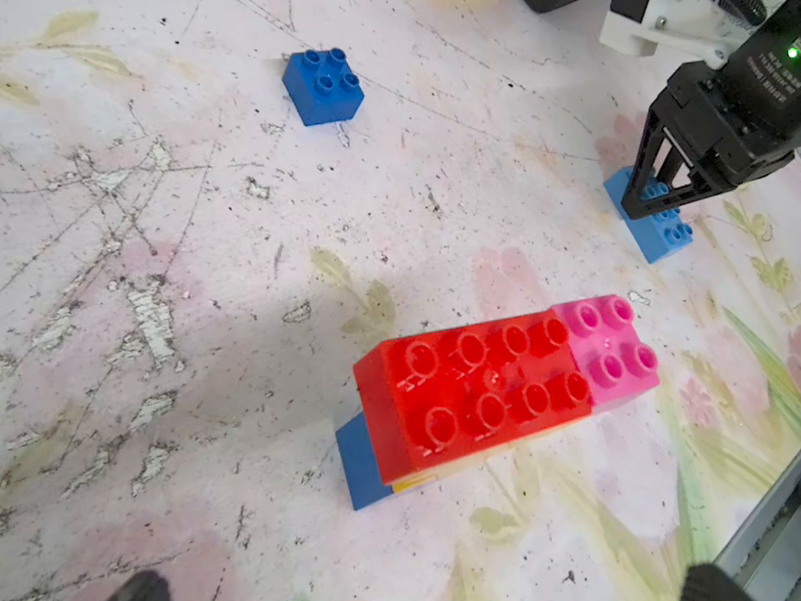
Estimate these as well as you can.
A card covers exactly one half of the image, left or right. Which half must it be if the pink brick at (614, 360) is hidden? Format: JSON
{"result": "right"}

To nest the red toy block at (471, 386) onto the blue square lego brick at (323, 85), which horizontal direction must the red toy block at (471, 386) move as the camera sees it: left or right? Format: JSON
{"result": "left"}

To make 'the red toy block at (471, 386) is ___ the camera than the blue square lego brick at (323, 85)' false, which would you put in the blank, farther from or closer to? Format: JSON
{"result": "farther from"}

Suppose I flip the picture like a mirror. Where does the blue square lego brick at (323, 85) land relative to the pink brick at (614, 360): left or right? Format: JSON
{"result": "right"}

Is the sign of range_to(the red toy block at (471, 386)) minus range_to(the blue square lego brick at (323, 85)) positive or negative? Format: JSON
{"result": "negative"}

